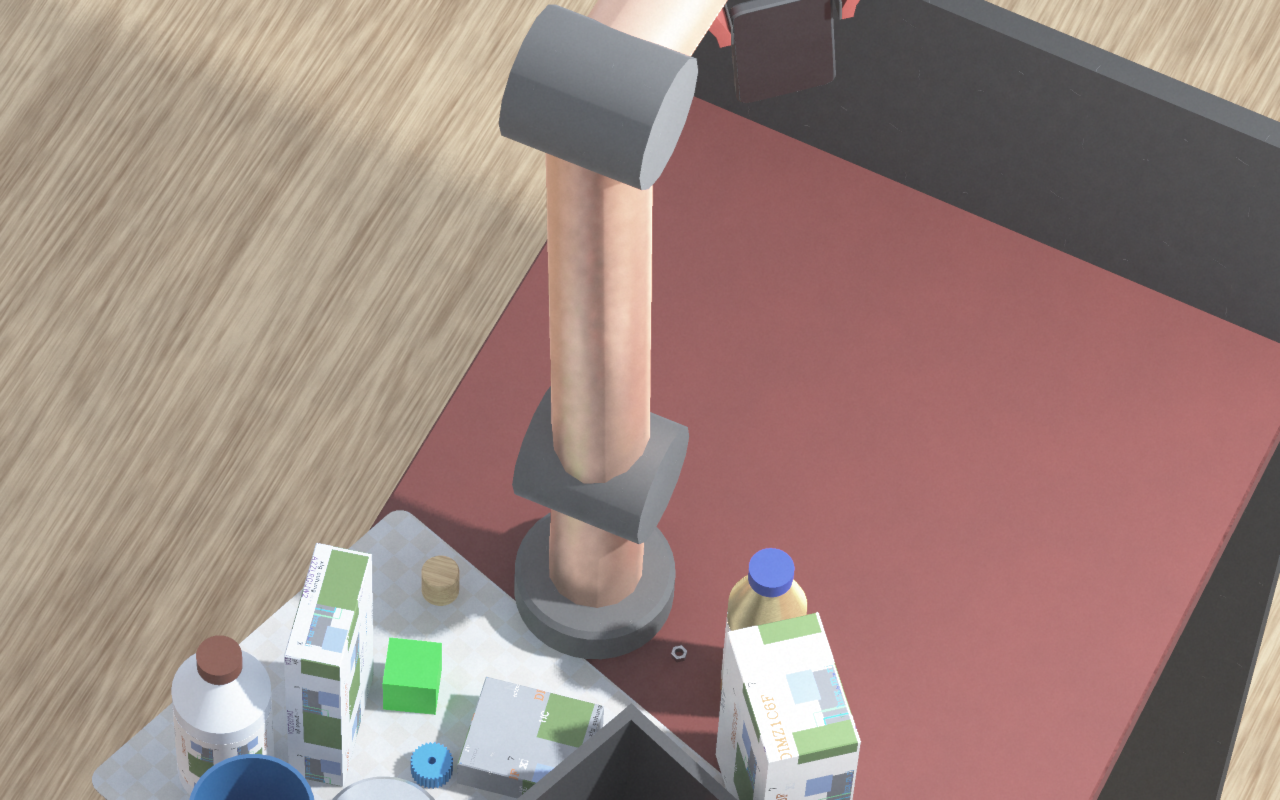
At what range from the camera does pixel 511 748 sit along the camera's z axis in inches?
143.88

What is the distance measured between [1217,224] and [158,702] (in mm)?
1232

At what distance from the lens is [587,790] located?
3592 millimetres

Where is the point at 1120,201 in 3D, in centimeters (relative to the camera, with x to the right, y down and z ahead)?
(33.8, -14.0, 383.8)

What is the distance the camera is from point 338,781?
144.14 inches

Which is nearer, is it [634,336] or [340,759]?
[634,336]

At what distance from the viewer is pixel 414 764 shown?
3.662 metres

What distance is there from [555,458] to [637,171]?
1.441 feet

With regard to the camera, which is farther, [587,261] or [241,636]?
[241,636]

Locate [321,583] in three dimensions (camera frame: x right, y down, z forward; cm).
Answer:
(-20.8, 12.0, 356.0)

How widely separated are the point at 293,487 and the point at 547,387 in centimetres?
95.8

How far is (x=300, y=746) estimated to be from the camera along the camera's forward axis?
11.912ft

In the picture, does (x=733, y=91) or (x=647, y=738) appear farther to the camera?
(x=733, y=91)

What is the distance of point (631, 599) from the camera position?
146.13 inches

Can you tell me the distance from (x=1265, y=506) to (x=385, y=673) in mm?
752

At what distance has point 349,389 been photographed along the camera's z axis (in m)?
4.824

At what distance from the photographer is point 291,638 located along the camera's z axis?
3.538 meters

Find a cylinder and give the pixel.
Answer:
(440, 580)

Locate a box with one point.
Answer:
(329,663)
